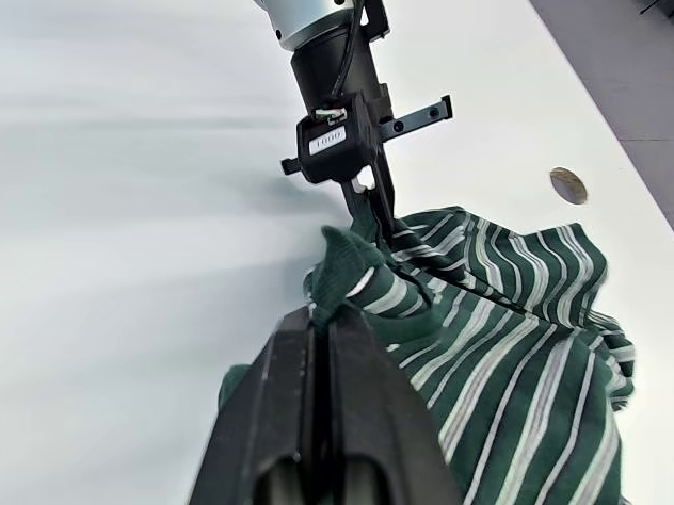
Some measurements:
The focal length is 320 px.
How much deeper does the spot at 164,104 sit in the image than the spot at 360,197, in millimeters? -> by 52 millimetres
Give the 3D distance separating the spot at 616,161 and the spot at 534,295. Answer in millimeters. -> The distance is about 252 millimetres.
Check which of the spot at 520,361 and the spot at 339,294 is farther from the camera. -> The spot at 520,361 is farther.
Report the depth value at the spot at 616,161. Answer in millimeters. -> I'd say 381 millimetres.
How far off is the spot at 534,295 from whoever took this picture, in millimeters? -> Estimated at 255 millimetres.
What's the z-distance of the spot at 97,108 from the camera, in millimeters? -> Maybe 260 millimetres.
